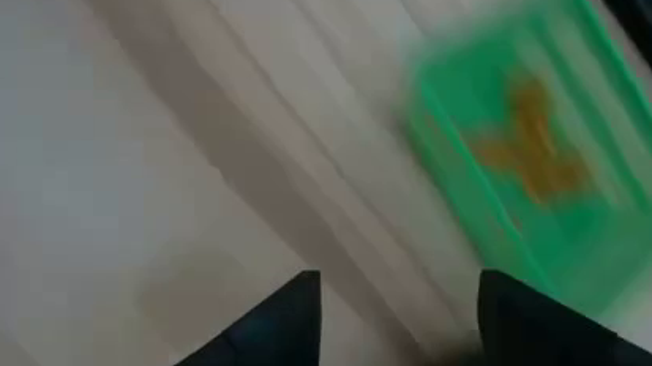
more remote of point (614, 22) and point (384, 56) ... Point (614, 22)
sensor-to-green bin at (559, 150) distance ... 29.2 cm
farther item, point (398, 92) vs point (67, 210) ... Point (398, 92)
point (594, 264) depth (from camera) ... 26.4 cm
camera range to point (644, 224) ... 26.4 cm
